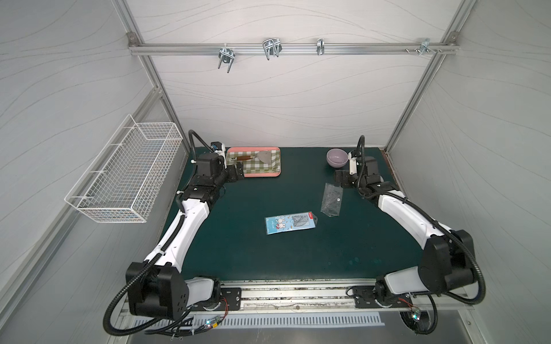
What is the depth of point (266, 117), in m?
1.11
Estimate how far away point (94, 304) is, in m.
0.62
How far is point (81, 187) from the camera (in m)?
0.58
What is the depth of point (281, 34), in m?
0.81
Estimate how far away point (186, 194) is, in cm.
56.2
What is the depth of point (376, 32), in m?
0.81
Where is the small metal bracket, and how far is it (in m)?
(320, 49), 0.794 m
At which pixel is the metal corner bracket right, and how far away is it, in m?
(425, 43), 0.778 m
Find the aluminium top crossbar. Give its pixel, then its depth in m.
(134, 48), 0.781 m
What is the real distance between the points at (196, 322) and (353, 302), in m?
0.55
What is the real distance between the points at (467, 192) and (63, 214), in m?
1.24
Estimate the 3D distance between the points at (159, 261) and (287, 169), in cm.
78.3
